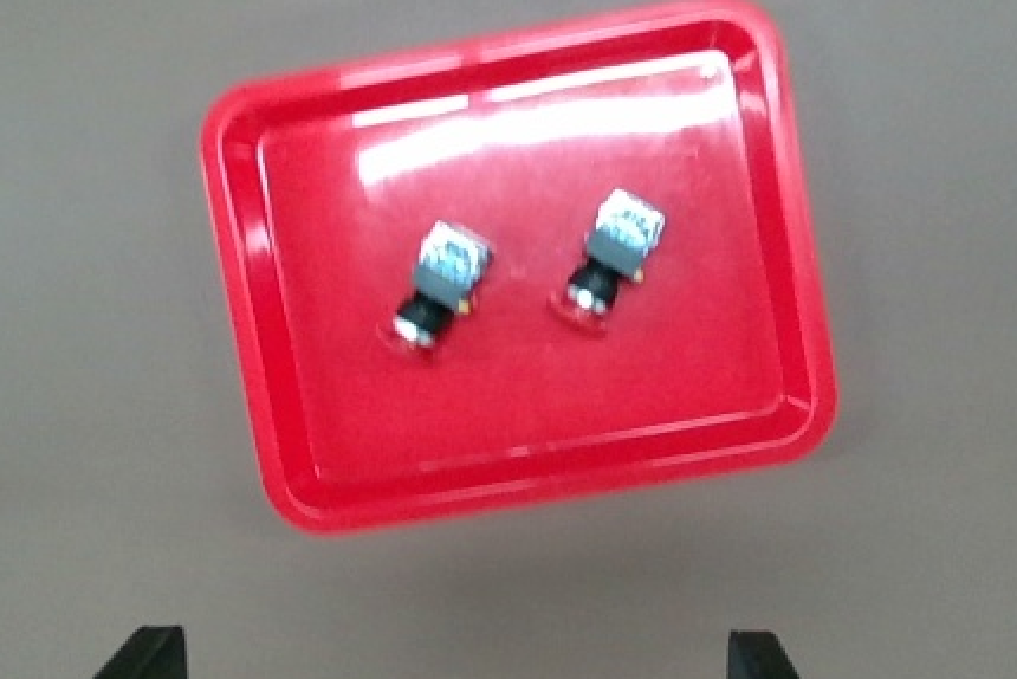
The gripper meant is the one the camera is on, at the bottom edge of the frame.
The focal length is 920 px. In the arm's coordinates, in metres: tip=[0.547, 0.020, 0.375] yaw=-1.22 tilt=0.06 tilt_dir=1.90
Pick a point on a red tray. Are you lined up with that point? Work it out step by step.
Red tray: pixel (502, 138)
Where the gripper would land: (543, 352)
Offset right in the image: about -0.022 m
Offset up in the image: about 0.126 m
Image right, in the arm's axes = (cos(yaw), sin(yaw)) = (cos(-1.22), sin(-1.22)) = (0.344, -0.939)
Image up, in the arm's axes = (-sin(yaw), cos(yaw)) = (0.939, 0.344)
Move = offset right * image right + offset up * image up = -0.022 * (0.344, -0.939) + 0.126 * (0.939, 0.344) = (0.111, 0.064) m
New position = tip + move = (0.547, 0.020) + (0.111, 0.064) = (0.658, 0.084) m
Length of the move = sqrt(0.111^2 + 0.064^2) = 0.128 m
Lined up (within 0.02 m)? 0.128 >= 0.02, so no
